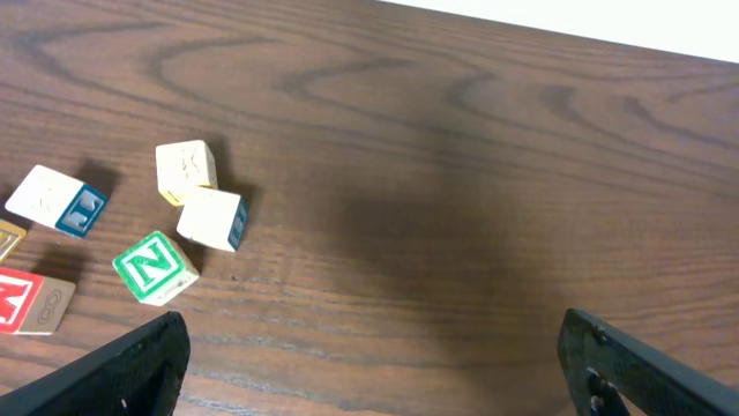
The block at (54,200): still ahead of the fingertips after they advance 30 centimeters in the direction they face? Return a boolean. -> false
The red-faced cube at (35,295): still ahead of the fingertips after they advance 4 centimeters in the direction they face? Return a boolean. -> true
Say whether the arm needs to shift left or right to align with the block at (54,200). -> left
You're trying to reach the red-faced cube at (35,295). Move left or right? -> left
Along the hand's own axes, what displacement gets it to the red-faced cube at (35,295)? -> left by 17.7 centimeters / down by 5.4 centimeters / forward by 8.7 centimeters
